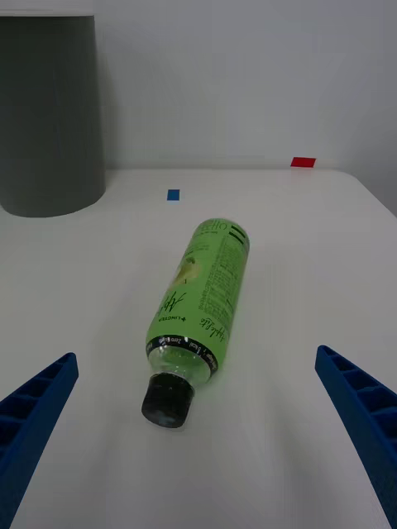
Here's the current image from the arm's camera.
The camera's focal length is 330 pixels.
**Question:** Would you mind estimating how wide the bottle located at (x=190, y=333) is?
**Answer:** 2 inches

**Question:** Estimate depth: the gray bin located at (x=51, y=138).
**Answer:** 15 inches

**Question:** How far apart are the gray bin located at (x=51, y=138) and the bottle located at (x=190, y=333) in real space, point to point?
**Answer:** 12 inches

